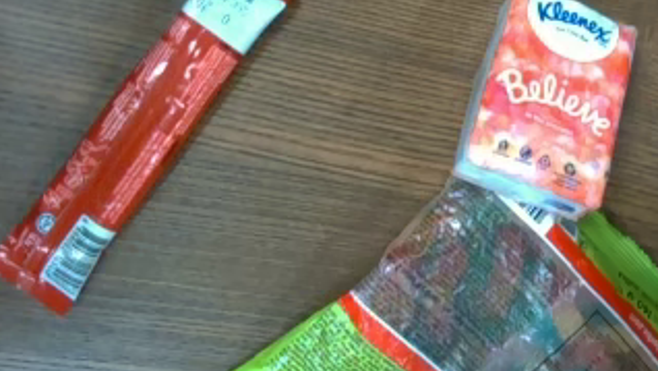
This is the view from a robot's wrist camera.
Prompt: Range to the surface at 402,216 in inches? Roughly is fine. Answer in JSON.
Response: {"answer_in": 11}

Prompt: From where this photo was taken, how far away is the surface at 9,125 in inches? Roughly is fine. Answer in JSON.
Response: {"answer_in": 11}

Prompt: What distance separates the surface at 9,125 from the surface at 342,274 in inches? Roughly is fine. Answer in JSON.
Response: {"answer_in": 5}

Prompt: Not the pixel distance, the real one: how far is the surface at 292,216 from the surface at 69,253 in inches? Roughly is fine. Answer in JSON.
Response: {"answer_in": 3}

Prompt: Could you check if the surface at 21,183 is closer to the camera than 5 inches? Answer in JSON.
Response: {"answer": false}

